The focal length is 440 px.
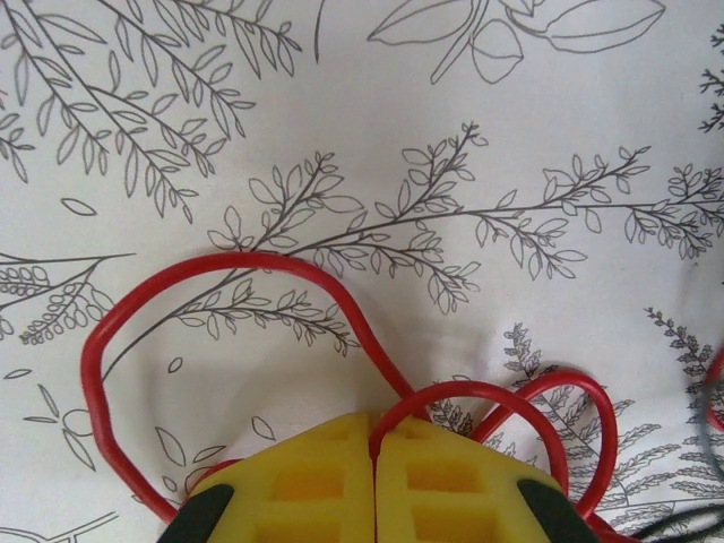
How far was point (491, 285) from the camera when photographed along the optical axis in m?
0.086

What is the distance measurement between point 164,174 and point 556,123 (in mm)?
70

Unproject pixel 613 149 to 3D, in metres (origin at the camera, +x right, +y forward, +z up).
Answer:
(0.046, 0.080, 0.023)

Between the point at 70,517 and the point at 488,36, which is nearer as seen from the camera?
the point at 488,36

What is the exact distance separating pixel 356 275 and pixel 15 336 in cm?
6.6

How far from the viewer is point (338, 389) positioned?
0.295ft

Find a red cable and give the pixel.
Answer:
(244, 260)

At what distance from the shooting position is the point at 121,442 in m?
0.090

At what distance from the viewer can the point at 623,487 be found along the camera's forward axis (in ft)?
0.334

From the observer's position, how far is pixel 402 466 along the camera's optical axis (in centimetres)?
6.9

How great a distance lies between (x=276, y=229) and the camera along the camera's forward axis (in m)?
0.080

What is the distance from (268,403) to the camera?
3.54 inches

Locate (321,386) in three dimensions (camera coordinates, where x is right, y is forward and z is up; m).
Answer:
(-0.009, 0.090, -0.023)

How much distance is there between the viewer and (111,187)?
0.077 metres

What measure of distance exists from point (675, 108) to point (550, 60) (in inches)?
1.00

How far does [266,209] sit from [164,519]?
69 mm
